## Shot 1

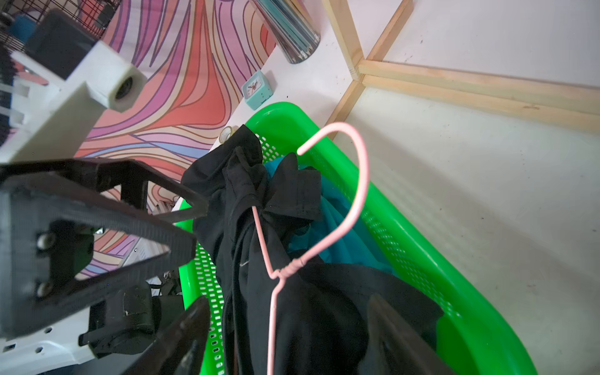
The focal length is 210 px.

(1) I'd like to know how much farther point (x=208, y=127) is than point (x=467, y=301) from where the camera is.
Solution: Around 44.3 centimetres.
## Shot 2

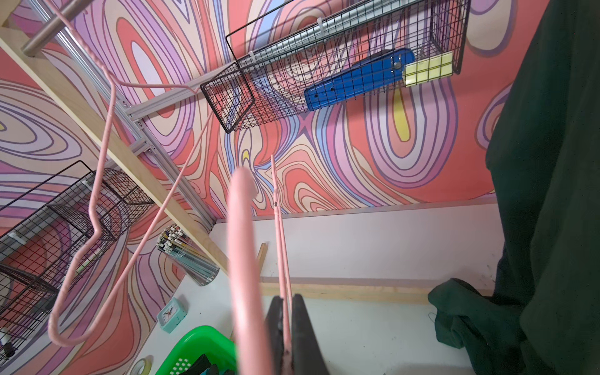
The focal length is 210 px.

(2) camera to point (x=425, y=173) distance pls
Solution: Around 54.6 centimetres.
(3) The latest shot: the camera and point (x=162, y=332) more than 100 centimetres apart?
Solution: No.
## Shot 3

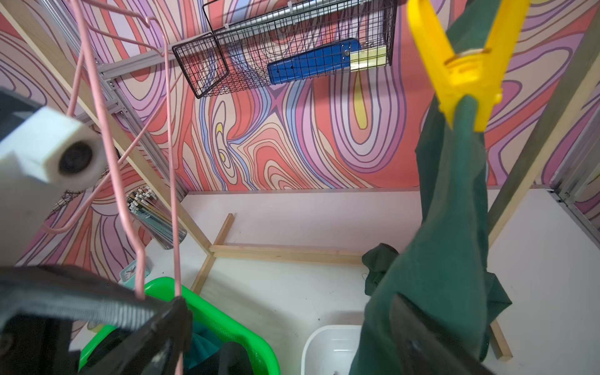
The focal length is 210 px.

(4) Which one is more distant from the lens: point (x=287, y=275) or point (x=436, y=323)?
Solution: Point (x=287, y=275).
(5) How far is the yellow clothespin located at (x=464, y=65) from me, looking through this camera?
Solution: Around 6.9 centimetres.
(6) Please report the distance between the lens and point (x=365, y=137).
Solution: Around 58.7 centimetres.
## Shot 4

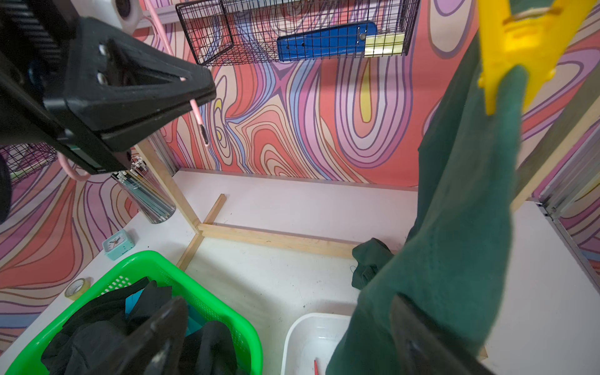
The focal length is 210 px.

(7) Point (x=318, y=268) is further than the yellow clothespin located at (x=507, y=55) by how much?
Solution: Around 41.3 centimetres.
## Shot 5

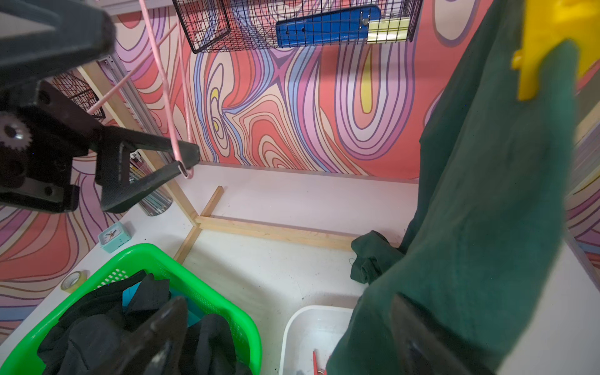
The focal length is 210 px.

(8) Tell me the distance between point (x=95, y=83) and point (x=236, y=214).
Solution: Around 38.8 centimetres.
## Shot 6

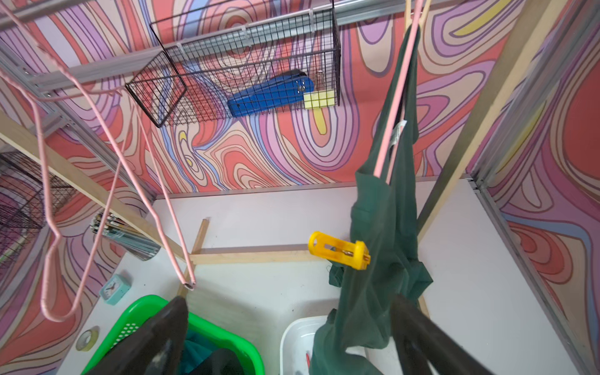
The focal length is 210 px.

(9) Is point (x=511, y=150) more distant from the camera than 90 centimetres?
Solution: No.
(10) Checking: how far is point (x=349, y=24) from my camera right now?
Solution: Around 42.3 centimetres.
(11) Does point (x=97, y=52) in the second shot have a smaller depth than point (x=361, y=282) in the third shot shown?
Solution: No.
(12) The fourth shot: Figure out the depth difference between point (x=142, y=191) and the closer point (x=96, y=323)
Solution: Around 26.0 centimetres.
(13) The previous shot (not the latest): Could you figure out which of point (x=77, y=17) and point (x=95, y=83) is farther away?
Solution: Point (x=95, y=83).
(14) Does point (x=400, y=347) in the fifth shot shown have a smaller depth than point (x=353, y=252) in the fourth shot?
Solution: Yes.
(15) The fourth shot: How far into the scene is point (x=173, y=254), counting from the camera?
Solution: Around 56.1 centimetres.
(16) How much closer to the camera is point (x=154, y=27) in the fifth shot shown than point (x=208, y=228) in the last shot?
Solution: 16.1 centimetres.
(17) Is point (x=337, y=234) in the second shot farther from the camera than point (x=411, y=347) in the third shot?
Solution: Yes.
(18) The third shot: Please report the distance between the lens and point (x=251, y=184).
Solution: Around 80.1 centimetres.
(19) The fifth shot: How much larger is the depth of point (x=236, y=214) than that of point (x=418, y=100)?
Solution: Around 10.5 centimetres.
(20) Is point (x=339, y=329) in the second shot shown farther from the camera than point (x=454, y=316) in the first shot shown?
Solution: Yes.
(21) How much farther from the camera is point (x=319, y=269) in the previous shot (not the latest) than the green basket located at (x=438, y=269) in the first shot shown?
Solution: 31.1 centimetres.
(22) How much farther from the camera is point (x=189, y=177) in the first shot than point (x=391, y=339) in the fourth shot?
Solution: 23.6 centimetres.
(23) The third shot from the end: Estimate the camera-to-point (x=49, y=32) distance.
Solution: Around 11.8 centimetres.
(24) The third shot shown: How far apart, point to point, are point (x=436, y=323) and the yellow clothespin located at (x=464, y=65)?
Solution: Around 8.4 centimetres.
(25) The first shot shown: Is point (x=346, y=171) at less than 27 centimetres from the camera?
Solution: Yes.
